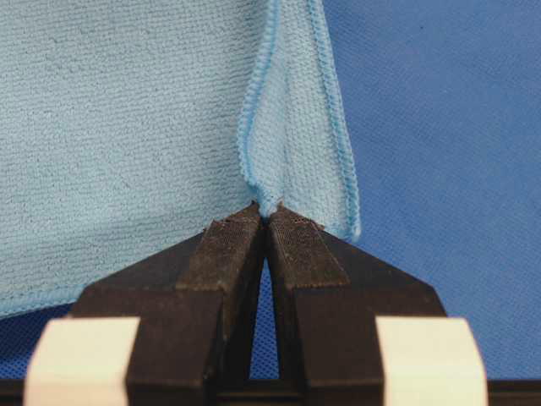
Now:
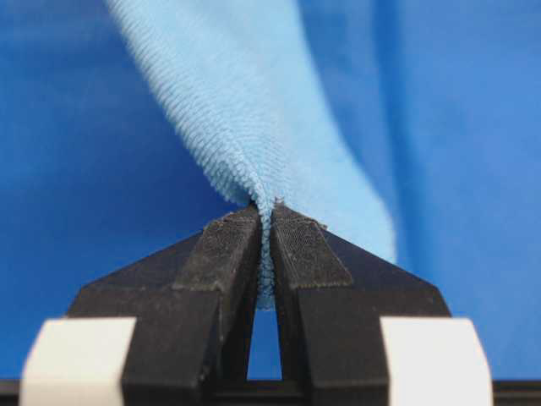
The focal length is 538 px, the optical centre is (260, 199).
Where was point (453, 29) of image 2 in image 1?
out of view
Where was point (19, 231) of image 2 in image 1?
out of view
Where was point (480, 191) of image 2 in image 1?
[408, 128]
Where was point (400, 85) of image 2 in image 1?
out of view
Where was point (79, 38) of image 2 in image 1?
out of view
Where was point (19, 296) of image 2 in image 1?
out of view
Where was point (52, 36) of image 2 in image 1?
out of view
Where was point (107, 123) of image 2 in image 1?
out of view
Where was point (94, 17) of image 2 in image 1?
out of view
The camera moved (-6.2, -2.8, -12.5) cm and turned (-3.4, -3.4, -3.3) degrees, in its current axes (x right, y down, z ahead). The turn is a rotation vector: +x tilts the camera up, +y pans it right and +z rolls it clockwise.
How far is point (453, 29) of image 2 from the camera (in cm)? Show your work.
In image 1: out of view, so can't triangulate
Depth by eye ≈ 31.6 cm
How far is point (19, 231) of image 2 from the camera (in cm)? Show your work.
In image 1: out of view, so can't triangulate
Depth by eye ≈ 32.0 cm
